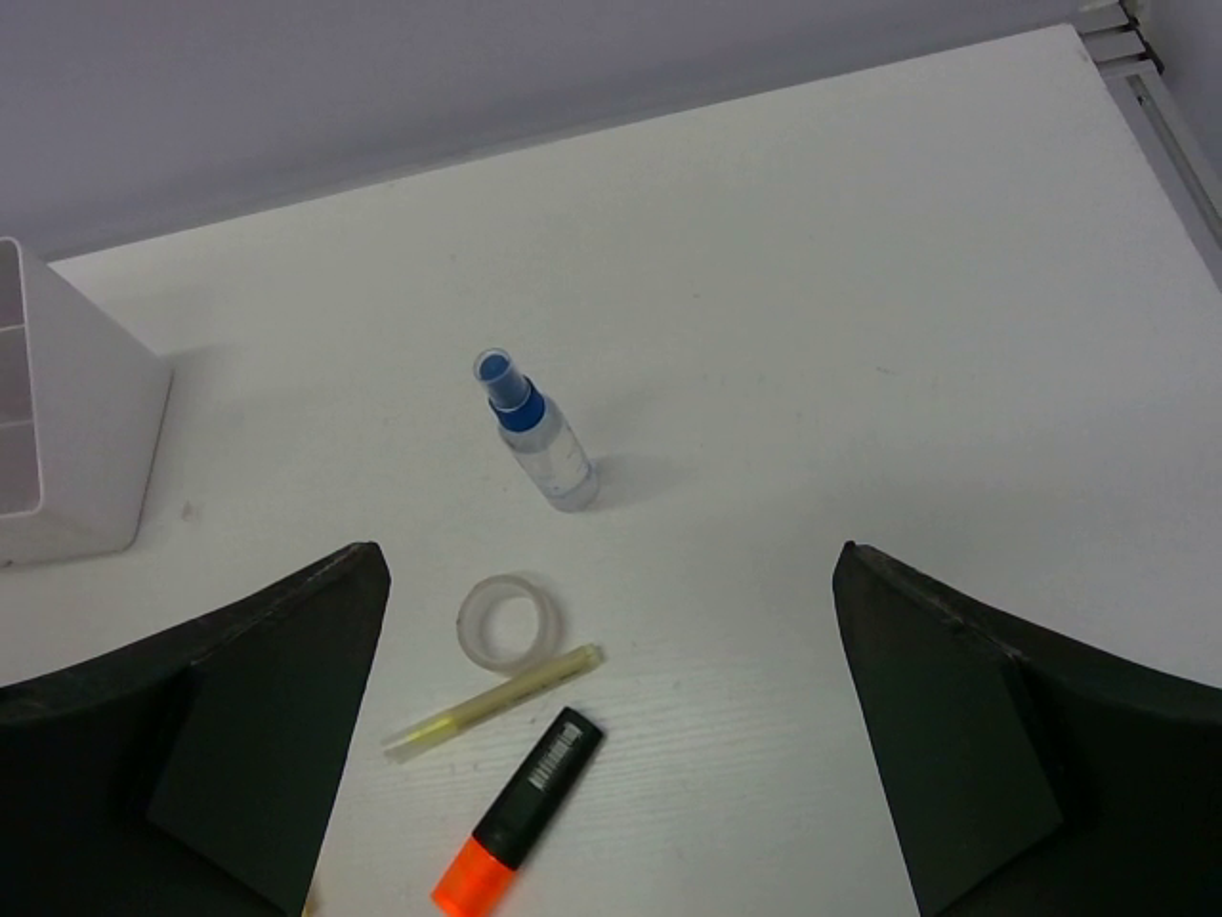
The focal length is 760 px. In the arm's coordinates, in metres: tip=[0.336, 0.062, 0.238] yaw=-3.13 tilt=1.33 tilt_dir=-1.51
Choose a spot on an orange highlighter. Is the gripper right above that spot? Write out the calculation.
Orange highlighter: at (478, 879)
Where the gripper would land: (718, 720)
Error right in the image ~ -0.112 m
Error up in the image ~ -0.069 m
Image right, in the arm's axes = (cos(yaw), sin(yaw)) = (cos(-3.13), sin(-3.13)) = (-1.000, -0.012)
Image up, in the arm's axes = (-sin(yaw), cos(yaw)) = (0.012, -1.000)
Move = error right * image right + error up * image up = -0.112 * (-1.000, -0.012) + (-0.069) * (0.012, -1.000) = (0.111, 0.070) m
Goal = tip + move = (0.336, 0.062) + (0.111, 0.070) = (0.447, 0.132) m
Distance to move = sqrt(0.111**2 + 0.070**2) = 0.131 m
Lined up (within 0.02 m)? 0.131 >= 0.02, so no
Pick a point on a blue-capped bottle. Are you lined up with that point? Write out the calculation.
Blue-capped bottle: at (537, 430)
Where the gripper would land: (718, 720)
Error right in the image ~ -0.068 m
Error up in the image ~ 0.118 m
Image right, in the arm's axes = (cos(yaw), sin(yaw)) = (cos(-3.13), sin(-3.13)) = (-1.000, -0.012)
Image up, in the arm's axes = (-sin(yaw), cos(yaw)) = (0.012, -1.000)
Move = error right * image right + error up * image up = -0.068 * (-1.000, -0.012) + 0.118 * (0.012, -1.000) = (0.069, -0.117) m
Goal = tip + move = (0.336, 0.062) + (0.069, -0.117) = (0.405, -0.055) m
Distance to move = sqrt(0.069**2 + (-0.117)**2) = 0.136 m
Lined up (within 0.02 m)? 0.136 >= 0.02, so no
